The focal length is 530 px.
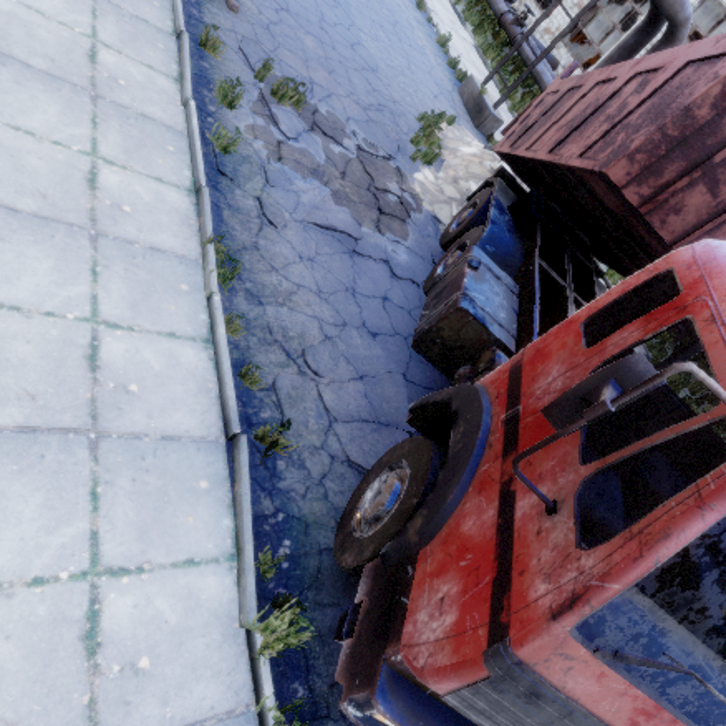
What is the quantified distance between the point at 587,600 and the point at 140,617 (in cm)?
288

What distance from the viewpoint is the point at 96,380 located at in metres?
4.27

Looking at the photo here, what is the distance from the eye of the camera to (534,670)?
2.23m

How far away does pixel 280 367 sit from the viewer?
5.49 metres

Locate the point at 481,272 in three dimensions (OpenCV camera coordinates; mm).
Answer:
(1382, -1036, 6024)

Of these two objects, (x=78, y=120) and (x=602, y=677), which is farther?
(x=78, y=120)

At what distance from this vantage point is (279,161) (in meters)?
7.50

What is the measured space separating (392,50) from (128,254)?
36.6 feet

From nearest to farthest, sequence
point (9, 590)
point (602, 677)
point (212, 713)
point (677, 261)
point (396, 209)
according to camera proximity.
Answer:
point (602, 677) → point (677, 261) → point (9, 590) → point (212, 713) → point (396, 209)

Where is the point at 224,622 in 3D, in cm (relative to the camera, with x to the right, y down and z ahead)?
(-97, 186, 386)

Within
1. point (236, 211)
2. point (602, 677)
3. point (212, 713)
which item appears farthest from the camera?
point (236, 211)

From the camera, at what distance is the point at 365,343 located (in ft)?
21.2

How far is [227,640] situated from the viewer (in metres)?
3.81

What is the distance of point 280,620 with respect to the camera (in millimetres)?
3979

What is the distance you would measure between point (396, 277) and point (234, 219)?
2.51m

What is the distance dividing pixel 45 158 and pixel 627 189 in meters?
5.27

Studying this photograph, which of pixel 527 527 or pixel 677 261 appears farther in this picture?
pixel 677 261

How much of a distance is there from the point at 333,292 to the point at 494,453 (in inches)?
153

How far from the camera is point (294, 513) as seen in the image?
15.3 ft

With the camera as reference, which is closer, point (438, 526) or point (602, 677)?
point (602, 677)

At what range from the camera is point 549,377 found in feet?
10.9

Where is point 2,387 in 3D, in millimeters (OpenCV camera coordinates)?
(-2436, 168, 3835)

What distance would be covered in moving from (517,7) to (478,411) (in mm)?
31476
